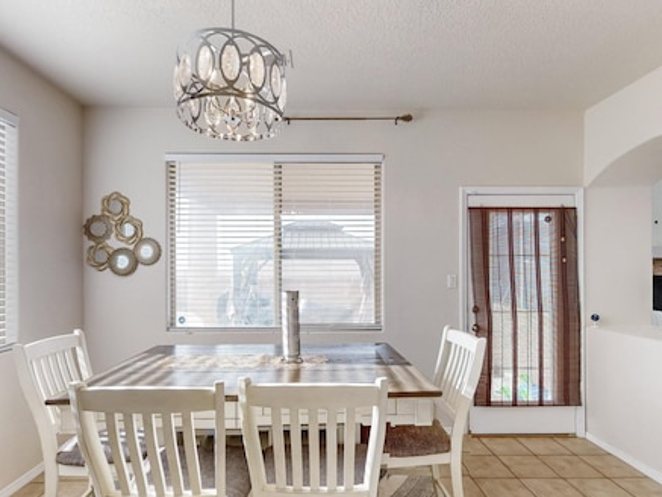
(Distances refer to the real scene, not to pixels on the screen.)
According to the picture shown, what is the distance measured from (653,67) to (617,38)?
0.57m

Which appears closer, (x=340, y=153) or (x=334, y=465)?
(x=334, y=465)

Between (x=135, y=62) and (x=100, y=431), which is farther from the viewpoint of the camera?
(x=135, y=62)

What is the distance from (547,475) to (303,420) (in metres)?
1.85

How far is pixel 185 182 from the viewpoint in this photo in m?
3.59

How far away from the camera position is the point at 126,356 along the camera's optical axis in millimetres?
3486

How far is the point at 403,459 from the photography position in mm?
1995

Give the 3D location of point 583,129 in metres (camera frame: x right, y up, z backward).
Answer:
(1.95, 0.91, -3.68)

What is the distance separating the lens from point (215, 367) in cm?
220

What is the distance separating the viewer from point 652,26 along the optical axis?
242cm

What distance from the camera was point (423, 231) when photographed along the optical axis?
361 centimetres

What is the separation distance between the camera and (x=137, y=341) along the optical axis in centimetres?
348

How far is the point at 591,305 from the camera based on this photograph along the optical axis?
358 cm

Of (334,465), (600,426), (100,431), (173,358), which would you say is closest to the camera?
(334,465)

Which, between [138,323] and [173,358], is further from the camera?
[138,323]

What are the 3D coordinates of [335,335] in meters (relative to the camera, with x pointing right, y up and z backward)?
(0.03, -0.67, -3.53)

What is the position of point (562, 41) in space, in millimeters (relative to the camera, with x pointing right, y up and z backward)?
(1241, 1104, -2573)

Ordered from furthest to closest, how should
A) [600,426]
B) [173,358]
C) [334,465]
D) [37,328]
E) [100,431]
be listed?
[600,426] → [37,328] → [173,358] → [100,431] → [334,465]

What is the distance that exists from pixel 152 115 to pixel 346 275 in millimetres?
1920

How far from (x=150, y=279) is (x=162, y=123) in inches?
47.0

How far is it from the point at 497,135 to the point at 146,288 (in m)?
2.95

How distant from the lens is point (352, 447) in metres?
1.37

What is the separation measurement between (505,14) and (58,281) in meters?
3.13
